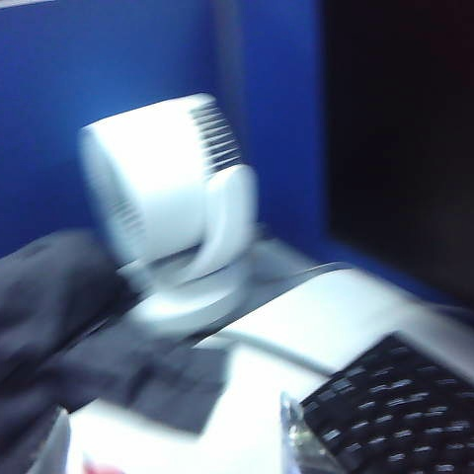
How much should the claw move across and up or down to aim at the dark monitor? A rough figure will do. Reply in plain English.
Just 14cm right and 2cm up.
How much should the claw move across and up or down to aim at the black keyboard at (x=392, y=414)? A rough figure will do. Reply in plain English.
Just 16cm right and 25cm down.
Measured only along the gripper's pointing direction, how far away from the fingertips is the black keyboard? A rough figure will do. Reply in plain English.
Approximately 19cm.
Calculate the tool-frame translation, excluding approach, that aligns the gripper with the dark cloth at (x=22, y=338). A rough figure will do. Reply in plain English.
The gripper should go 20cm left and 26cm down.
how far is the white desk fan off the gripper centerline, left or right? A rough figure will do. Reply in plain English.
For the white desk fan: 5cm left.
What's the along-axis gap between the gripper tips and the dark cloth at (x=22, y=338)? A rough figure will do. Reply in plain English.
28cm ahead.
